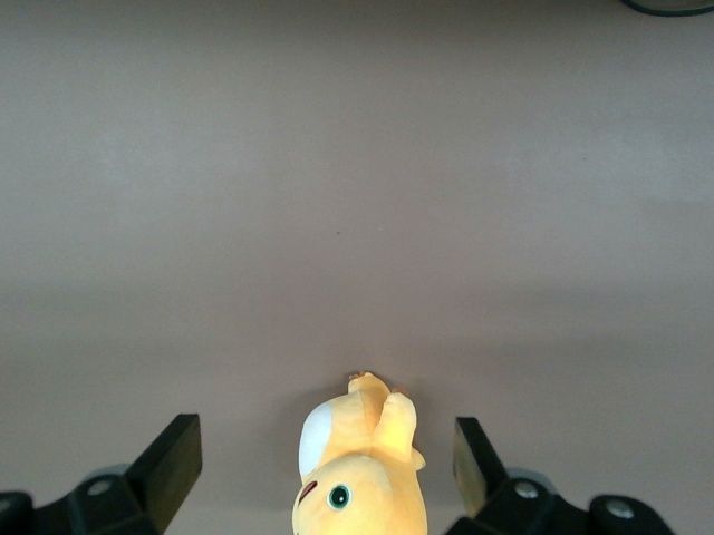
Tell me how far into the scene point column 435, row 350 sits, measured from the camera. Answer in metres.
It's 0.540 m away.
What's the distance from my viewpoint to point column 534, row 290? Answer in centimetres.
Looks like 52.9 cm.
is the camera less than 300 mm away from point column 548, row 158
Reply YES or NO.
NO
